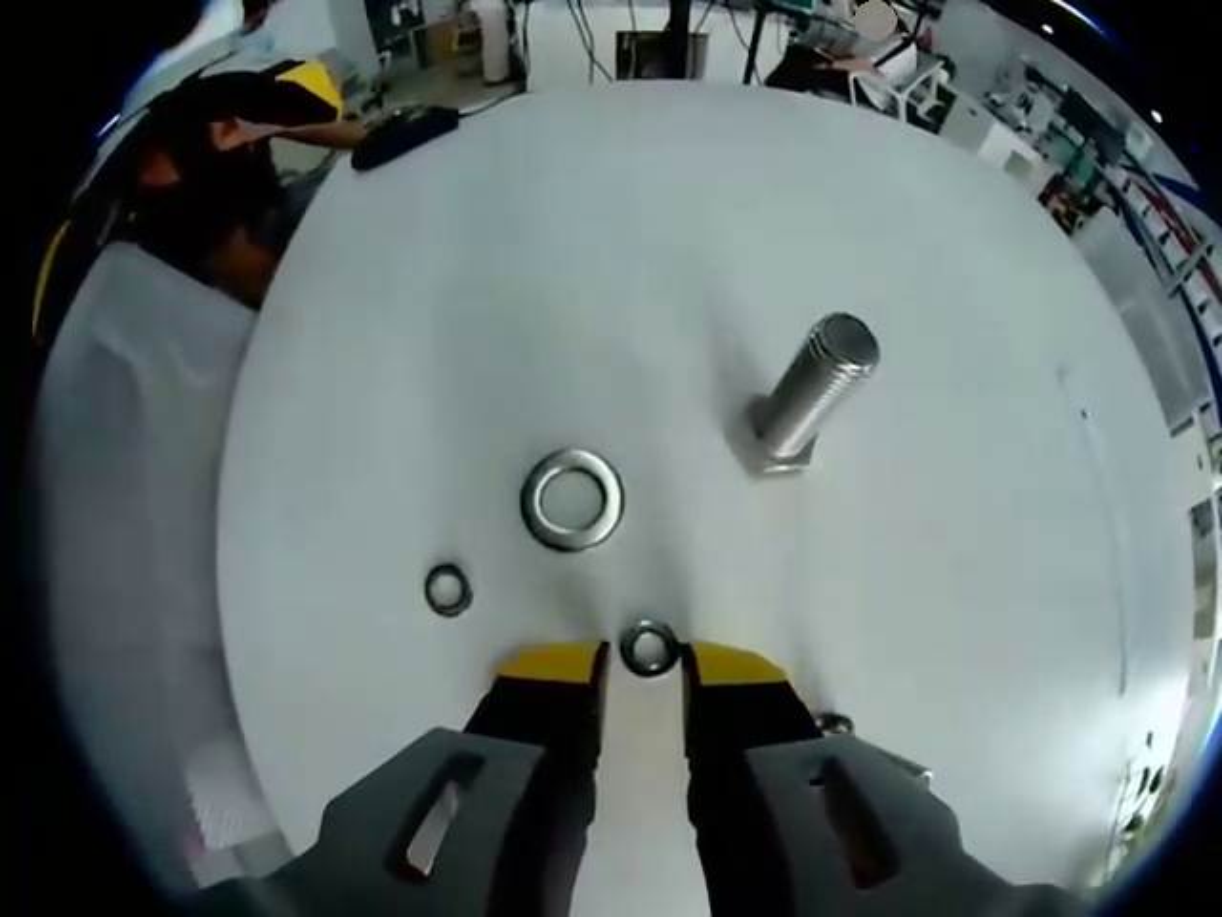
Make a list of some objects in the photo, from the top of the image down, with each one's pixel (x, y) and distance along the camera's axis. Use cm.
1. silver metal bolt: [841, 350], 8.3 cm
2. silver metal washer: [550, 535], 13.3 cm

